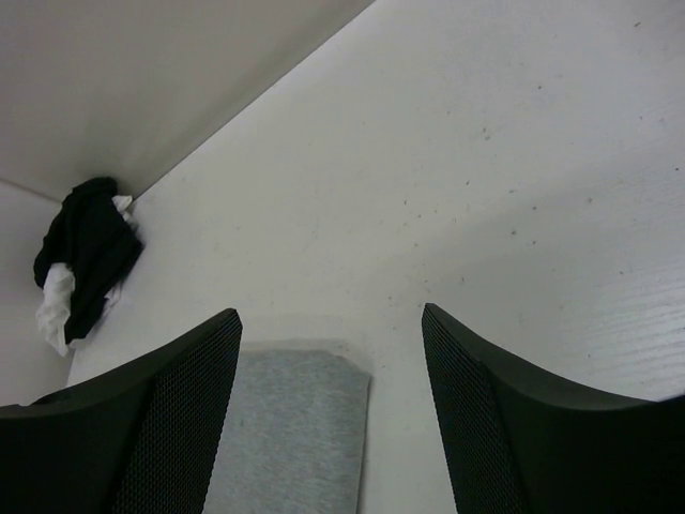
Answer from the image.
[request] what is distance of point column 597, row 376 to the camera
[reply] About 0.211 meters from the camera.
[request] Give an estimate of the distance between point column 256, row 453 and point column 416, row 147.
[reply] About 0.288 meters apart.
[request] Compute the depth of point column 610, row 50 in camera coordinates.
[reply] Roughly 0.263 meters from the viewpoint.
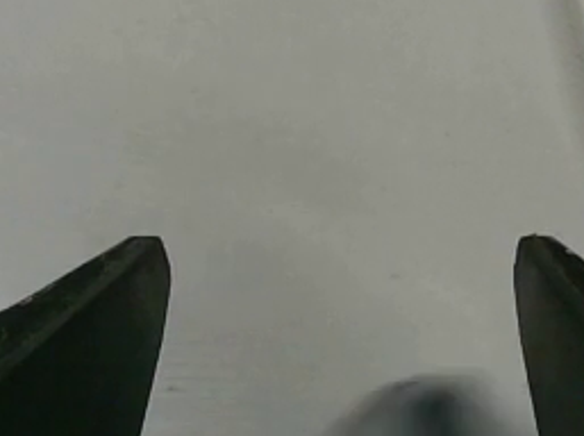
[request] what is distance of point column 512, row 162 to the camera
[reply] About 0.589 meters from the camera.
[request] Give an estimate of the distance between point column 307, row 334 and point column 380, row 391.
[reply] About 0.050 meters apart.
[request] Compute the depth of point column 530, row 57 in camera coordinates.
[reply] Roughly 0.664 meters from the viewpoint.
